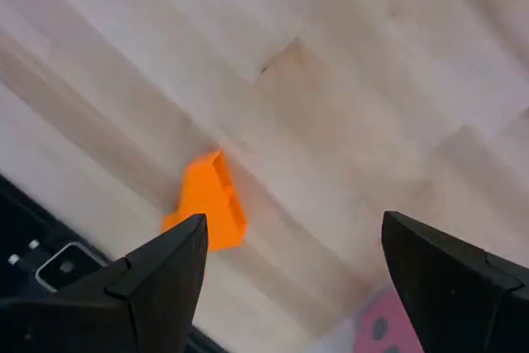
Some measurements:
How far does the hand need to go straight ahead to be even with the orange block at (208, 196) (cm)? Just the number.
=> 10.5
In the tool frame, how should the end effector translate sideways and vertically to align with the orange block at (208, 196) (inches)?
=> left 2.1, then down 1.4
